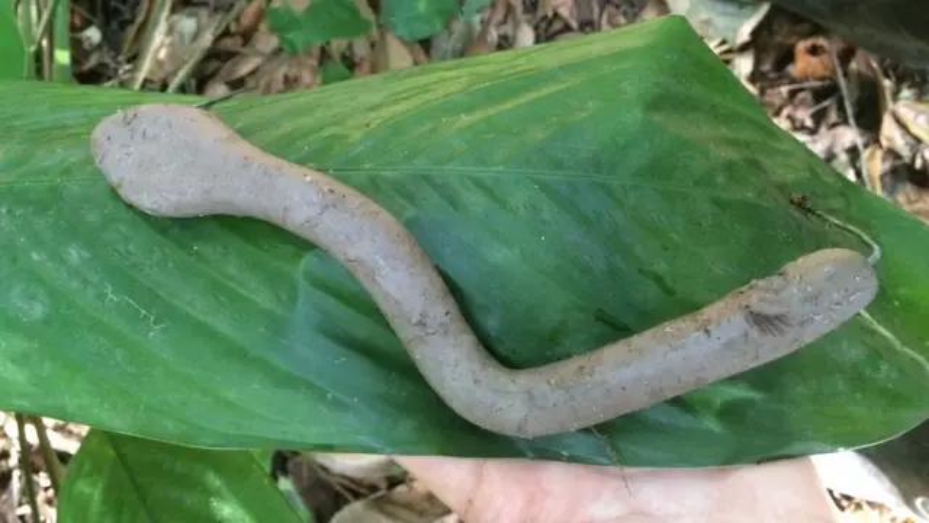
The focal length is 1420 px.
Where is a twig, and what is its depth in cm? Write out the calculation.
Location: (849, 114)
Edges: (831, 42), (870, 191)
Size in the image = sqrt((870 - 831)^2 + (191 - 42)^2) = 154 px
Real size ≈ 7.0 cm
Distance = focal length * real size / size in the image = 1420 * 7.0 / 154 = 64.5 cm
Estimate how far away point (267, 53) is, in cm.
67.9
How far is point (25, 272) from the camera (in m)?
0.445
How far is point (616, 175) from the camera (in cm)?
45.4
